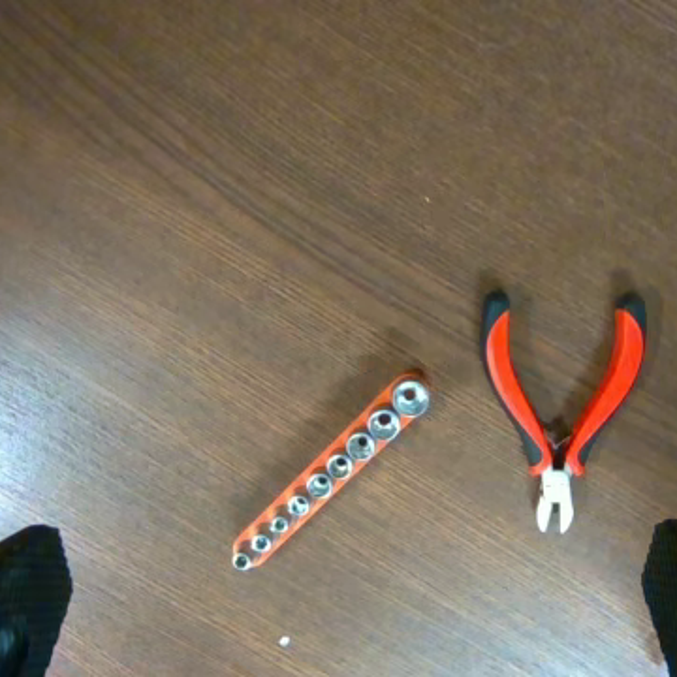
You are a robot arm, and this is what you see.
How far is the pliers laterally from where the fingertips are? Roughly is fine. Answer in a sentence.
To line the gripper up with the pliers, it needs to move 9 centimeters to the right.
Going 12 centimeters along the direction the fingers point: short of the pliers still? Return a boolean.
True
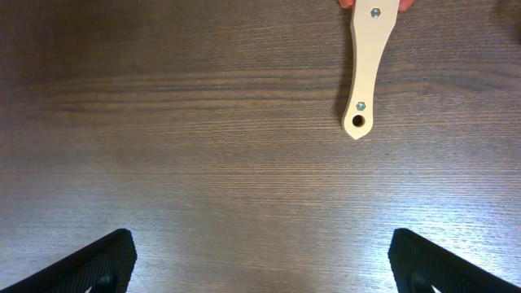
How far is the wooden tool handle laterally from where the fingertips are? Roughly is fine. Answer in a sentence.
To line the gripper up with the wooden tool handle, it needs to move 10 centimeters to the right.
Going 10 centimeters along the direction the fingers point: short of the wooden tool handle still? Return a boolean.
True
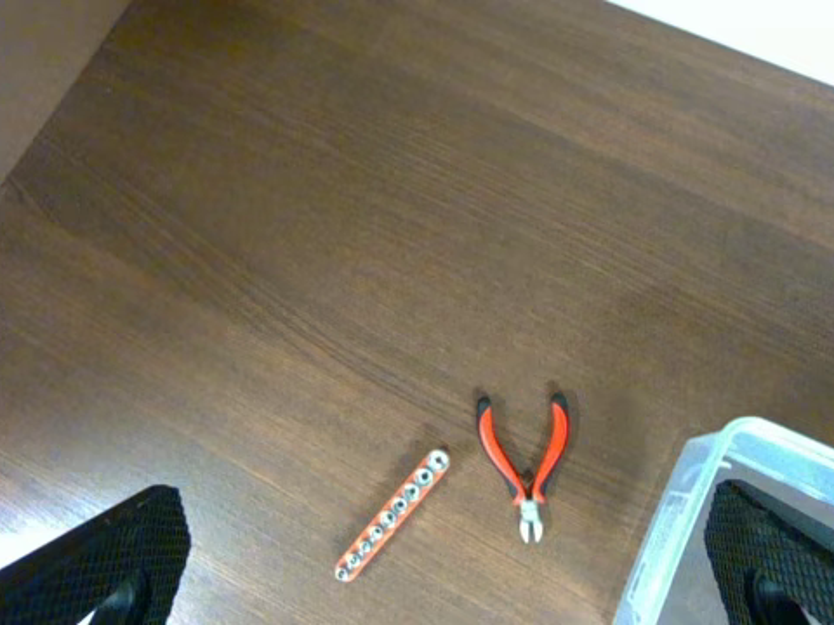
How far is the pliers laterally from where the fingertips are? Roughly is fine. Answer in a sentence.
To line the gripper up with the pliers, it needs to move 6 centimeters to the right.
Going 50 centimeters along the direction the fingers point: short of the pliers still? Return a boolean.
False
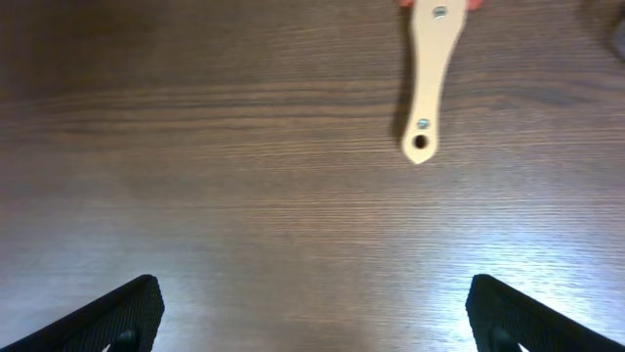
How far is the wooden tool handle laterally from where the fingertips are? Roughly is fine. Answer in a sentence.
To line the gripper up with the wooden tool handle, it needs to move 9 centimeters to the right.
Going 8.6 centimeters along the direction the fingers point: short of the wooden tool handle still? Return a boolean.
True
